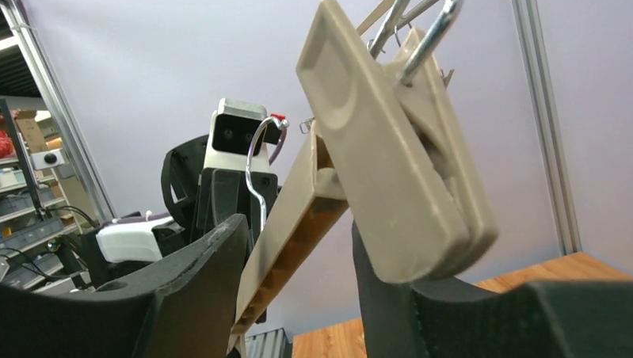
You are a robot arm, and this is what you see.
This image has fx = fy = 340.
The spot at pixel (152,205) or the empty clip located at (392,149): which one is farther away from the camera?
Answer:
spot at pixel (152,205)
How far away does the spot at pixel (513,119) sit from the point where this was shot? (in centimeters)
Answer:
76.4
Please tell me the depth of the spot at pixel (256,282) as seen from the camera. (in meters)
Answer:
0.152
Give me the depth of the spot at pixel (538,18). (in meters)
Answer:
0.703
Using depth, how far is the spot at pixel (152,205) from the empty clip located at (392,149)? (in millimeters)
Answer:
842
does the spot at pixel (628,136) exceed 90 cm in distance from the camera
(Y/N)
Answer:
N.
